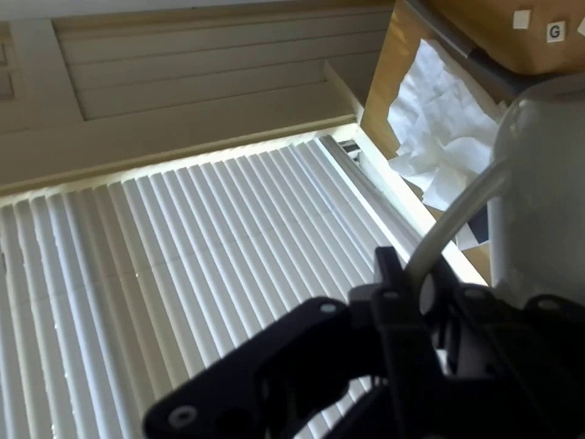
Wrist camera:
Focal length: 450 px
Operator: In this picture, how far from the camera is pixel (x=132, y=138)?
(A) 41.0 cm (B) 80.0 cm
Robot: (B)
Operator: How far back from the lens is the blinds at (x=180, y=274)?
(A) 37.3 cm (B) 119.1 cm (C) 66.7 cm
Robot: (C)
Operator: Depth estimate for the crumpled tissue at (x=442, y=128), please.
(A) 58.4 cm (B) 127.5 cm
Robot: (A)
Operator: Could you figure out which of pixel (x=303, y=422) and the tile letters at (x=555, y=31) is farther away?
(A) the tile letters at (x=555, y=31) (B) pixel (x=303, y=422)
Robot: (A)
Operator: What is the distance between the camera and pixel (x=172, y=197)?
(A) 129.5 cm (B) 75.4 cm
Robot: (B)
